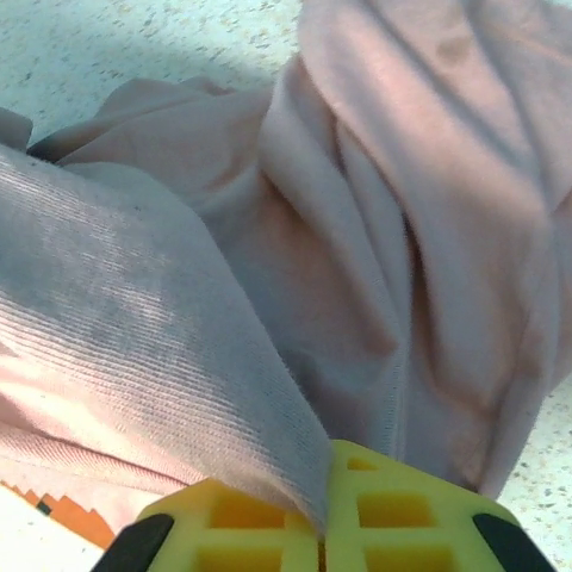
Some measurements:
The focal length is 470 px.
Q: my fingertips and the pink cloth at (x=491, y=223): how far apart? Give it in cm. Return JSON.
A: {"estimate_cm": 12.7}
